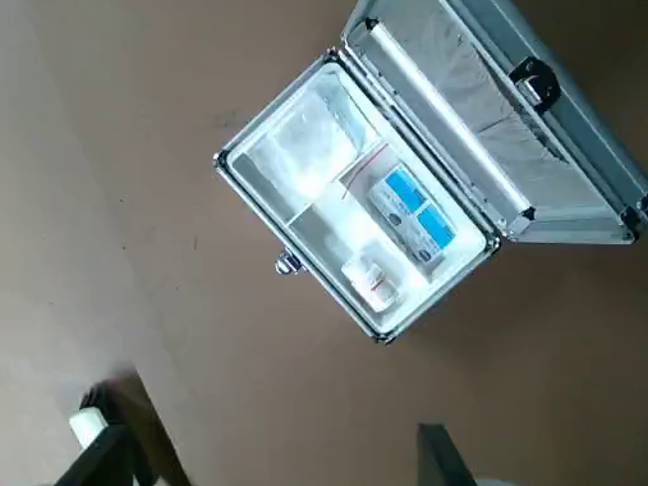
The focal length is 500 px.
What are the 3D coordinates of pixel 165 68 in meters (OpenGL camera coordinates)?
(-0.181, 0.198, -0.560)

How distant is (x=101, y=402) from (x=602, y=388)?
627 millimetres

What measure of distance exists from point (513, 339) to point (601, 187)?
34.1 centimetres

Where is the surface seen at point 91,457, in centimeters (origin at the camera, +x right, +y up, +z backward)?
(-5.8, -5.3, -11.8)

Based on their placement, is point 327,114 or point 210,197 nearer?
point 327,114

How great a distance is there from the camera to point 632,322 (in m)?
0.628

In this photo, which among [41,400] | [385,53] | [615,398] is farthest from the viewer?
[615,398]

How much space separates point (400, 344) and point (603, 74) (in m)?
0.395

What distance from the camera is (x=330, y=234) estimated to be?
1.632ft

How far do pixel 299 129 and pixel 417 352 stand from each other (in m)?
0.316

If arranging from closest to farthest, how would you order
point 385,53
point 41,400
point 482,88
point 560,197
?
point 482,88, point 560,197, point 385,53, point 41,400

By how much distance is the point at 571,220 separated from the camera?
40.6cm

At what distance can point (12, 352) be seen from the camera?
0.590 meters

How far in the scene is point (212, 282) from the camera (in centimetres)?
59.3

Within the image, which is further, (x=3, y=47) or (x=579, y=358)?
(x=579, y=358)

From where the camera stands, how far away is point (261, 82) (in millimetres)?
568

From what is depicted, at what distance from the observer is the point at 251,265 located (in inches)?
23.34

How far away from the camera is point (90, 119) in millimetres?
562

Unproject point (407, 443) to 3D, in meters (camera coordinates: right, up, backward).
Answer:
(0.106, -0.257, -0.632)

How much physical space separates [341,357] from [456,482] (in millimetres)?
516

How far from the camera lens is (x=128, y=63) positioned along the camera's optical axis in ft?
1.827

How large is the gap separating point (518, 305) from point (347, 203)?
0.279 m

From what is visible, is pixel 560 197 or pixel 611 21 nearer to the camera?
pixel 560 197
